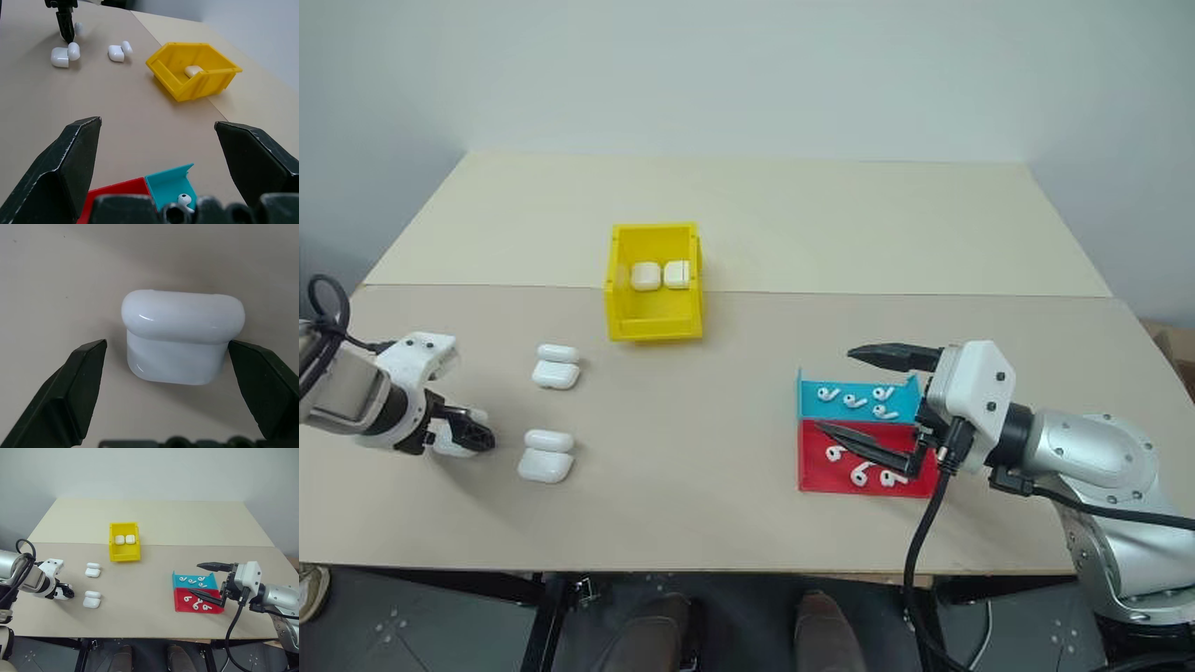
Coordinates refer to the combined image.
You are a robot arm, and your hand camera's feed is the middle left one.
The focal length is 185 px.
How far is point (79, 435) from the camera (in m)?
0.066
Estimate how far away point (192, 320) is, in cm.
7.5
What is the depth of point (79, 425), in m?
0.065
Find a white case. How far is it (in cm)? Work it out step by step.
Pixel: (182, 338)
Edges: (127, 334), (229, 341)
Span in pixels = √((229 − 127)² + (341 − 334)²) = 102 px
Real span ≈ 4.7 cm
Distance from the camera = focal length × real span ÷ span in pixels = 185 × 4.7 ÷ 102 = 8.5 cm
